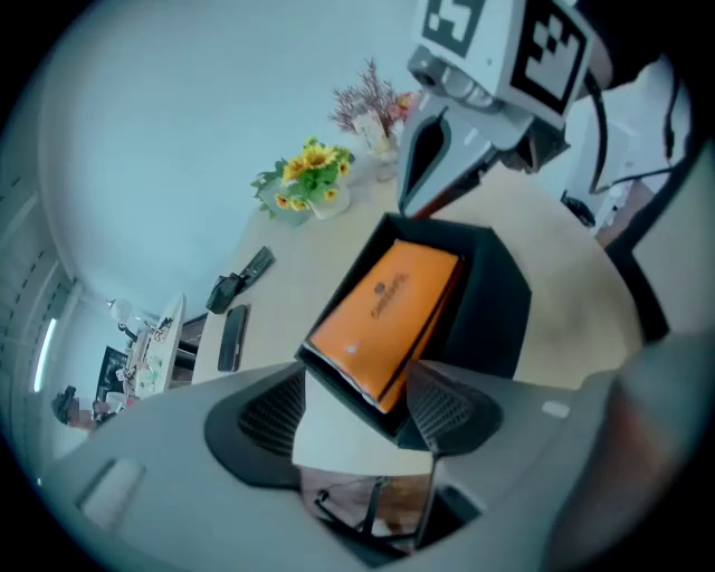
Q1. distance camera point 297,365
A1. 79 mm

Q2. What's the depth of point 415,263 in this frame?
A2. 157 mm

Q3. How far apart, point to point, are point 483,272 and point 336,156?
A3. 357 mm

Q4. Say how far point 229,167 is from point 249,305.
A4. 871 mm

